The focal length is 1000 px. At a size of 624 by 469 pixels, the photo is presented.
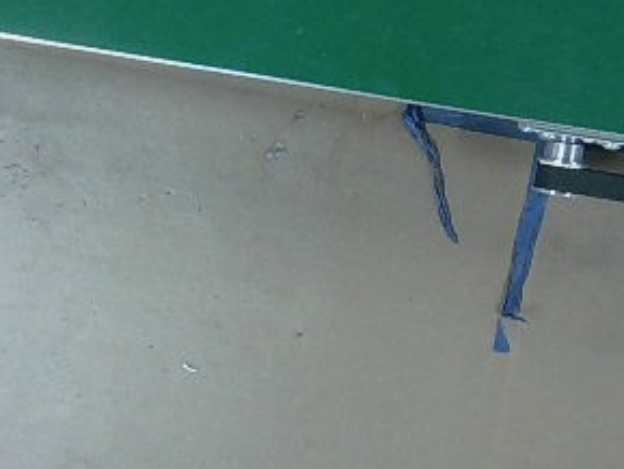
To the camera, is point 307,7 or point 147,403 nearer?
point 307,7

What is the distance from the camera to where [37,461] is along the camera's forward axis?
1.571 ft

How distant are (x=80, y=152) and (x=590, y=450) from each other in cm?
26.9

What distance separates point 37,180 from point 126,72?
63 millimetres

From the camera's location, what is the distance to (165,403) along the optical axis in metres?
0.47

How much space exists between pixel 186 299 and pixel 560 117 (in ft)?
0.63

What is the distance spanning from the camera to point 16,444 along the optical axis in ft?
1.57

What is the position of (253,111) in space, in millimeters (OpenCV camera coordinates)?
(-25, -54, 451)

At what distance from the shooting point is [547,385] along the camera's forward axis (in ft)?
1.49

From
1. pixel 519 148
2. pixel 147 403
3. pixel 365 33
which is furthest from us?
pixel 147 403

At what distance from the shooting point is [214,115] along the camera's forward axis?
0.45m

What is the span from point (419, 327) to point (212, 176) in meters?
0.12

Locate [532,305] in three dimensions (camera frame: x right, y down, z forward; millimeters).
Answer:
(100, 32, 450)

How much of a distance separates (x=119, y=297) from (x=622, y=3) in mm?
253

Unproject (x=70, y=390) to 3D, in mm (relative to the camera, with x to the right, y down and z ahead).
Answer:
(-111, 72, 473)

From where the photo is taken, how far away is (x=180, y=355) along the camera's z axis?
0.47 m

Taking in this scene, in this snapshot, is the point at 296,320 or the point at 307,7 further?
the point at 296,320

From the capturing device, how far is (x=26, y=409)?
476 millimetres

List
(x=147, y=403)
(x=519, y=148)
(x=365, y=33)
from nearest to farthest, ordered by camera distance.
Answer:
1. (x=365, y=33)
2. (x=519, y=148)
3. (x=147, y=403)

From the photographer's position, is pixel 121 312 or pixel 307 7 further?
pixel 121 312

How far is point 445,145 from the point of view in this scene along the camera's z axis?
0.45 m

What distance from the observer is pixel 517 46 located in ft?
1.21

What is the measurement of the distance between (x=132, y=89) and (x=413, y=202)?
0.13 m
